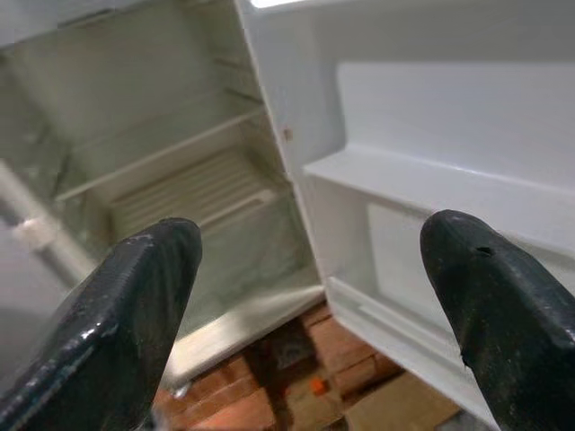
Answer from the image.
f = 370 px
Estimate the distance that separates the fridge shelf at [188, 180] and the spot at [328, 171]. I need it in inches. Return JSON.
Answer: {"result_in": 18.4}
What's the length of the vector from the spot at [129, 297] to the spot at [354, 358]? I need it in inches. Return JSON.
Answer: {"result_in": 28.5}
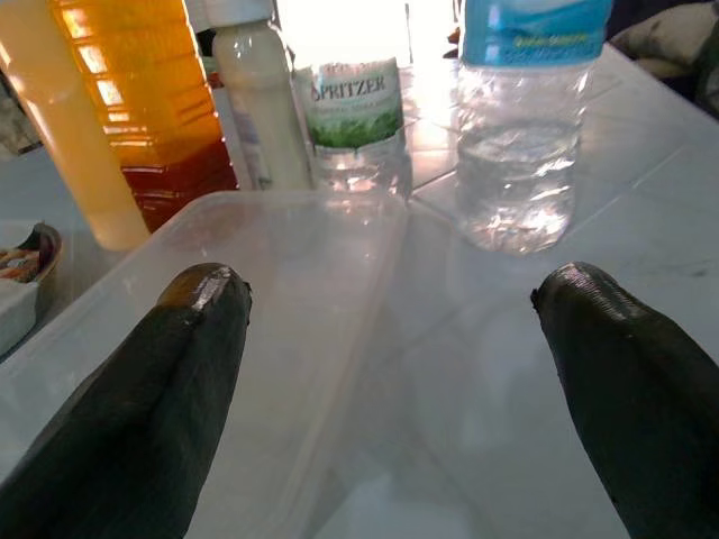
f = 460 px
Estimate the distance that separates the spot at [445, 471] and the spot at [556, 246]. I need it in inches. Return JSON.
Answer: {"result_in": 5.8}
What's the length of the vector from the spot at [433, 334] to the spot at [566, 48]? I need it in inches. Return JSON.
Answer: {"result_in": 5.1}
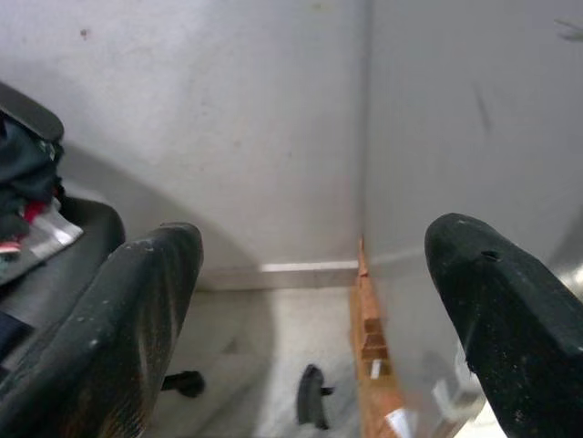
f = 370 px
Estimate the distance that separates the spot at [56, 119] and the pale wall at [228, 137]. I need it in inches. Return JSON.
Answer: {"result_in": 10.2}
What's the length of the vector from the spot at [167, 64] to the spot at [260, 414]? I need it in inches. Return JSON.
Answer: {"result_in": 27.7}
